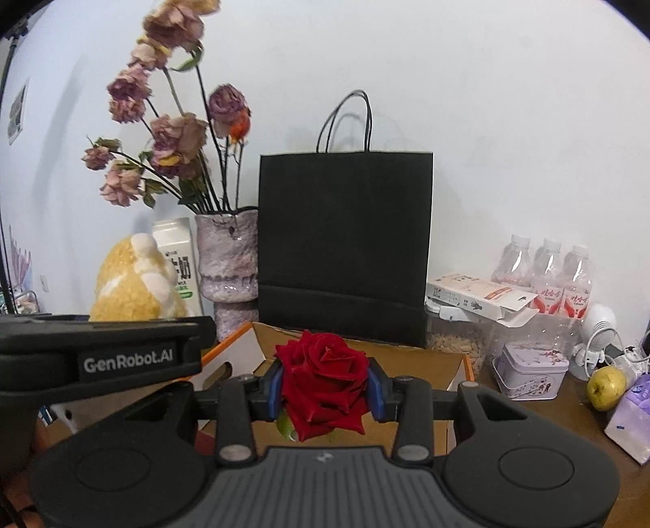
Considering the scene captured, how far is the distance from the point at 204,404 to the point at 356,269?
1.112 feet

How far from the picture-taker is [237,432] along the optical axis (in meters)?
0.06

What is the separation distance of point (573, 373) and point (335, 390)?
1.758 feet

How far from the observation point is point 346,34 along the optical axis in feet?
1.27

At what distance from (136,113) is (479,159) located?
1.884ft

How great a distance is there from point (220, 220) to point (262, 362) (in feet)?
0.77

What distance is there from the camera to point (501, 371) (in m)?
0.40

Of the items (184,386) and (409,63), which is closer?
(184,386)

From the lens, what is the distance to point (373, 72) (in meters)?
0.40

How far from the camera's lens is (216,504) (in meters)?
0.04

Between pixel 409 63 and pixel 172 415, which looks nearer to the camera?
pixel 172 415

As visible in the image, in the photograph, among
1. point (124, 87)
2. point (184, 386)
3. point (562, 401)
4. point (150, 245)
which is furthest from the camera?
point (562, 401)

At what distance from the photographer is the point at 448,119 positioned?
39.8 cm

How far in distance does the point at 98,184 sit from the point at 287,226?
0.71 m

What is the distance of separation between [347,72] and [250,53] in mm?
209

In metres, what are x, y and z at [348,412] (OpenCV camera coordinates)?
(0.009, 0.047, 0.113)

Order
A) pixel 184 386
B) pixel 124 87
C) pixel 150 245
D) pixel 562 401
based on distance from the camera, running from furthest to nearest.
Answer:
pixel 562 401 → pixel 124 87 → pixel 150 245 → pixel 184 386

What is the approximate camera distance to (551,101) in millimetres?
319

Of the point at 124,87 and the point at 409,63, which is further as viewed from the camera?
the point at 409,63

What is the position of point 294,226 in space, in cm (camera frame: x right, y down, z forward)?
(-4.4, -9.6, 42.3)

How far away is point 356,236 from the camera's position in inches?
15.60

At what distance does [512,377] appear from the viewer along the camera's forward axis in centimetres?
36.2

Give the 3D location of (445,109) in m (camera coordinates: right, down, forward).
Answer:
(0.193, -0.295, 0.393)
